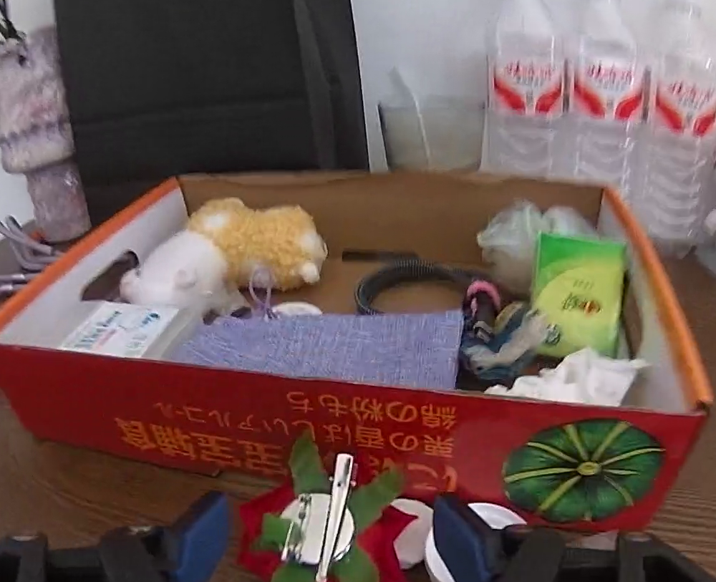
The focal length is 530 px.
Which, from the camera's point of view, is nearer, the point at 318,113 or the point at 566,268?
the point at 566,268

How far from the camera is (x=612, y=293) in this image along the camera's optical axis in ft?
0.85

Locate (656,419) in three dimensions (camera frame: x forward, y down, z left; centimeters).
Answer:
(14.7, 3.7, -9.5)

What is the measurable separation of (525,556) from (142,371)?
163 millimetres

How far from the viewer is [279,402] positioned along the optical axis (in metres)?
0.18

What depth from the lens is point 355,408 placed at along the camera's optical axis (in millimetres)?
177

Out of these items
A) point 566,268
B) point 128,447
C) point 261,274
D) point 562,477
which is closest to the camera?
point 562,477

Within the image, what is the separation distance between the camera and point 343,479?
171 mm

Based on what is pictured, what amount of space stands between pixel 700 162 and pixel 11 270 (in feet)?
2.11

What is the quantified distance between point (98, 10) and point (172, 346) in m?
0.33

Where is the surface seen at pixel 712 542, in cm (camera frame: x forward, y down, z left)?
(17.0, 9.8, -15.3)

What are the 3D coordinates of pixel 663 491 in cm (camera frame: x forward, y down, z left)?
(16.2, 6.8, -11.3)

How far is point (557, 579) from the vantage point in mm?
73

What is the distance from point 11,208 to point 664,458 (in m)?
0.82

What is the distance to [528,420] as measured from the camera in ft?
0.53

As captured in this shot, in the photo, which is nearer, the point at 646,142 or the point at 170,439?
the point at 170,439

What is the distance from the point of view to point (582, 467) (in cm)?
16.5

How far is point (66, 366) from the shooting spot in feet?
0.68

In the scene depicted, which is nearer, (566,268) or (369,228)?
(566,268)

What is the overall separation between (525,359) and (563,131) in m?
0.22

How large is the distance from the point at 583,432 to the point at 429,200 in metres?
0.24

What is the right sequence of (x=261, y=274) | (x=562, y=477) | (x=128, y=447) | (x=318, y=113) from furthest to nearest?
(x=318, y=113) → (x=261, y=274) → (x=128, y=447) → (x=562, y=477)

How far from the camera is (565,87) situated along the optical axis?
14.33 inches
